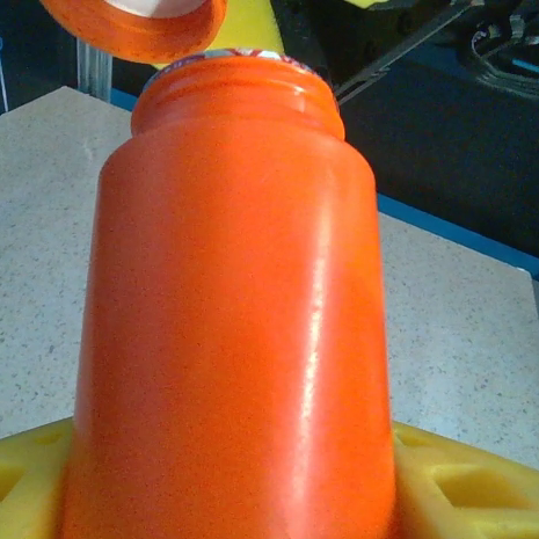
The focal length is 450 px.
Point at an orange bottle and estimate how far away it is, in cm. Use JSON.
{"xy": [233, 301], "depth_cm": 5.9}
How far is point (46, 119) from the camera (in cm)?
60.1
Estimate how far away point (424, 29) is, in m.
0.134
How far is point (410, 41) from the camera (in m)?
0.139
